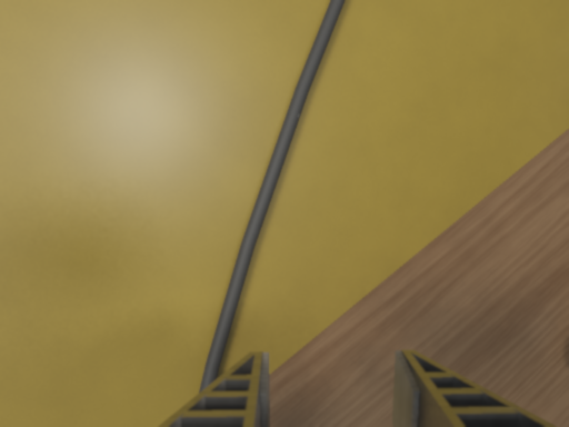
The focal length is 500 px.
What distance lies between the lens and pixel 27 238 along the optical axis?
0.167 meters

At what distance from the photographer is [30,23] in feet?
0.535

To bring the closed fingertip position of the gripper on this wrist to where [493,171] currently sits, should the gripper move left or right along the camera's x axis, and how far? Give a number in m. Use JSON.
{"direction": "right", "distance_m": 0.089}

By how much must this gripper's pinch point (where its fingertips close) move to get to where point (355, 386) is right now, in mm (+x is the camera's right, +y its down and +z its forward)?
(21, 38, 109)

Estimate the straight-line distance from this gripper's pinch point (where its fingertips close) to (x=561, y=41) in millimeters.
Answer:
223

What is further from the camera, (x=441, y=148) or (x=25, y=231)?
(x=441, y=148)

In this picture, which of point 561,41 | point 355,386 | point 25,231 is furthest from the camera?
point 561,41

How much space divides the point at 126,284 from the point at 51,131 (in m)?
0.059

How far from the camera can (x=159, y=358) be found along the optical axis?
7.32 inches

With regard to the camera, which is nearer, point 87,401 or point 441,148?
point 87,401

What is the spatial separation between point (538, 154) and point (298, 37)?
0.442ft

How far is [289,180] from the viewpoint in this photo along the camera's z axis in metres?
0.199

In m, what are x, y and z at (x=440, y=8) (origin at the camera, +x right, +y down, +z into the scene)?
(0.069, -0.090, 0.218)

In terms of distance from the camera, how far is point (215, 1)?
184mm

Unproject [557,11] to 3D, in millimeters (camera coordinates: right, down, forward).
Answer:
(133, -98, 242)

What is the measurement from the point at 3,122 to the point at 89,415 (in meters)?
0.106

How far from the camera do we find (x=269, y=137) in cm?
19.5

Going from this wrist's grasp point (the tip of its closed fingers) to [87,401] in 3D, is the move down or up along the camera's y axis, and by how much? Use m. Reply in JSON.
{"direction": "down", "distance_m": 0.030}

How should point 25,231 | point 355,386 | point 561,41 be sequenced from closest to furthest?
point 25,231 → point 355,386 → point 561,41

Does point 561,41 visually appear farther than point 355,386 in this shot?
Yes

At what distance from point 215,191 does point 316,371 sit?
0.287 feet

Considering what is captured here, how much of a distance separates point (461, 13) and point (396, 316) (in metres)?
0.139

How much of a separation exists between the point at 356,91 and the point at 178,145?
3.05 inches

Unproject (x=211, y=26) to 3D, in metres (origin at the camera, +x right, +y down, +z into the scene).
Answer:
(-0.027, -0.069, 0.184)

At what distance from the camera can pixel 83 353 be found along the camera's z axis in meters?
0.176

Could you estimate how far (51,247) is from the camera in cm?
17.0

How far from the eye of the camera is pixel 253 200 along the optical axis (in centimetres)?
19.4
